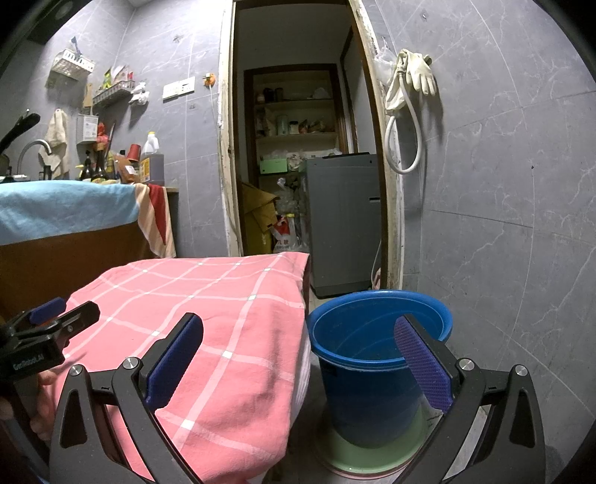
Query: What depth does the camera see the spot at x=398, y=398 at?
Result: I'd say 28.2 cm.
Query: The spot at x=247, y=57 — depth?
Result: Around 172.1 cm.
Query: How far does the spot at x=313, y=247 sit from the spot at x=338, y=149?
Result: roughly 123.3 cm
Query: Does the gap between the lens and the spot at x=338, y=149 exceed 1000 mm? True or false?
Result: True.
